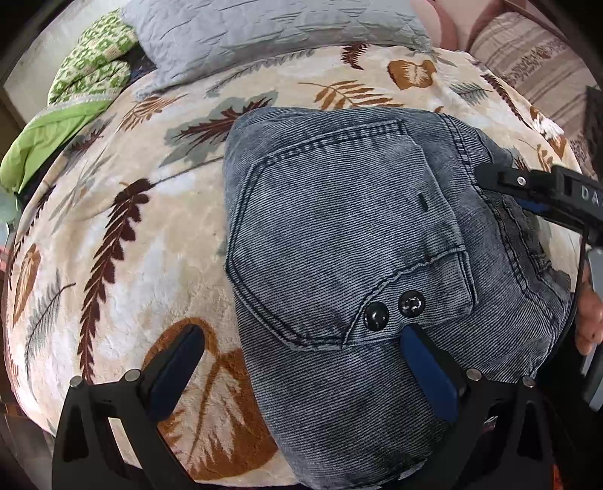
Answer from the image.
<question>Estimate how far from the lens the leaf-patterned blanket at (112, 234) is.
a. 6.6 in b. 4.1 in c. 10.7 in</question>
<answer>a</answer>
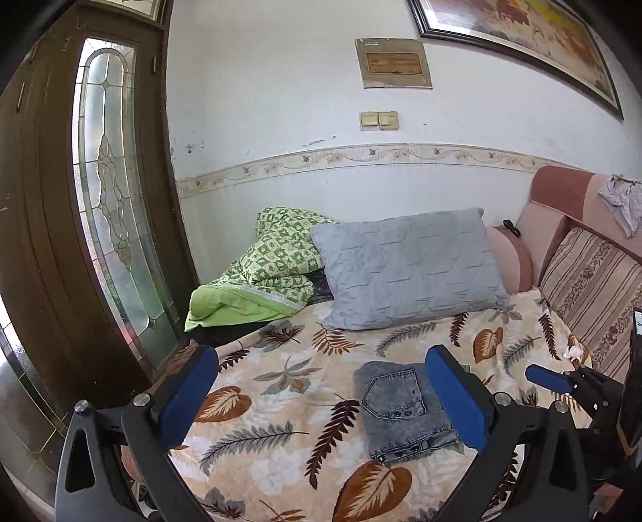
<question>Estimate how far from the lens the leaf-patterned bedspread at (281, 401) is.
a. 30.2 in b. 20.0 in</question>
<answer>b</answer>
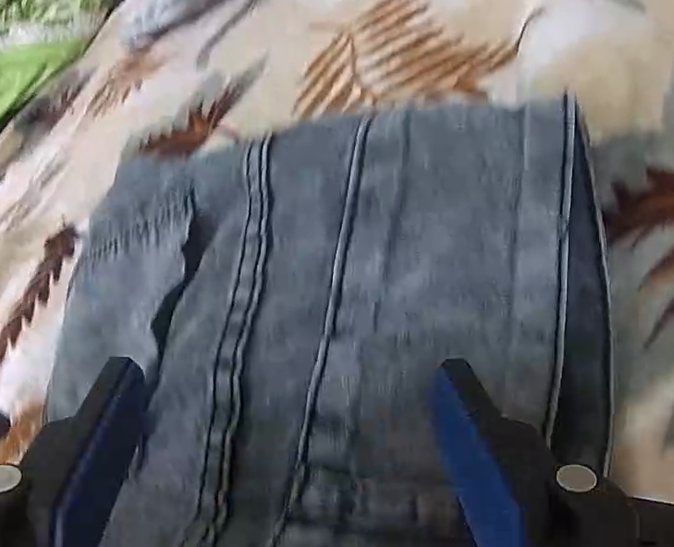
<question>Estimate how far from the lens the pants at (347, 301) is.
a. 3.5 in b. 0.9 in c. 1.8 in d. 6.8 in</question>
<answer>d</answer>
